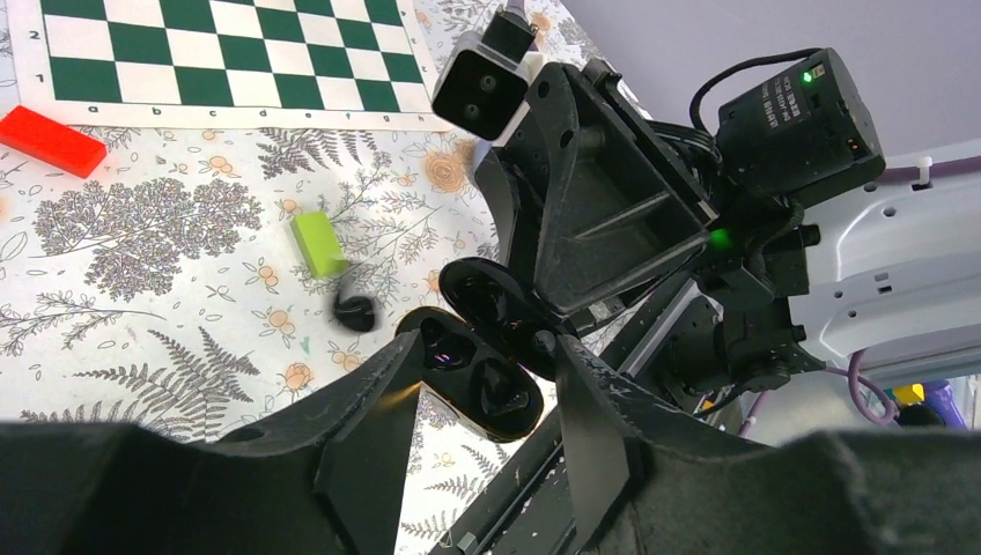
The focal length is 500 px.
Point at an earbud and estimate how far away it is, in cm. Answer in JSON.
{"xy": [355, 306], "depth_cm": 38.8}
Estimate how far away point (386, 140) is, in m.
0.464
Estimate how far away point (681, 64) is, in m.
0.674
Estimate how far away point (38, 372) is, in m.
0.281
